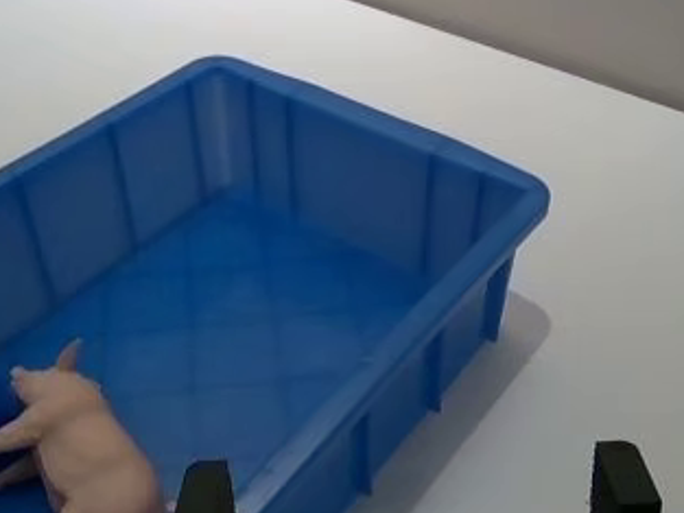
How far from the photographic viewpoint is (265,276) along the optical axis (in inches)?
15.44

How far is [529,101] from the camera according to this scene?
1.695 feet

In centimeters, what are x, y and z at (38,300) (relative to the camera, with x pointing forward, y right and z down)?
(36.2, -12.5, 1.8)

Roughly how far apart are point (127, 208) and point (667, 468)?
249 mm

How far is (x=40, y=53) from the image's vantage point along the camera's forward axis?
0.55m

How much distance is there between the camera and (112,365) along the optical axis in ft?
1.15

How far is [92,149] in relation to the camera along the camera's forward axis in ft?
1.17

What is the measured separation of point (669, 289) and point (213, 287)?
0.21 m

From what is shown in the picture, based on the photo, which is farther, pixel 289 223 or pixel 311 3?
pixel 311 3

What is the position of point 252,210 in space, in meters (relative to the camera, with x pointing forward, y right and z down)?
(0.425, -0.043, -0.022)

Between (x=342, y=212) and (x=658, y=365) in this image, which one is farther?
(x=342, y=212)

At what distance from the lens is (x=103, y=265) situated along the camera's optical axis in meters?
0.39

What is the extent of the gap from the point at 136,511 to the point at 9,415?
62 mm

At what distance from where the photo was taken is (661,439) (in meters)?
0.33

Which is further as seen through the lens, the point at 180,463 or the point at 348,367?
the point at 348,367

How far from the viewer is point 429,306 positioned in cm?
28.0

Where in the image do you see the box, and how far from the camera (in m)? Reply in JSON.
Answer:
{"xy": [350, 129], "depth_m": 0.370}

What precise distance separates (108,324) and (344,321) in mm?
99
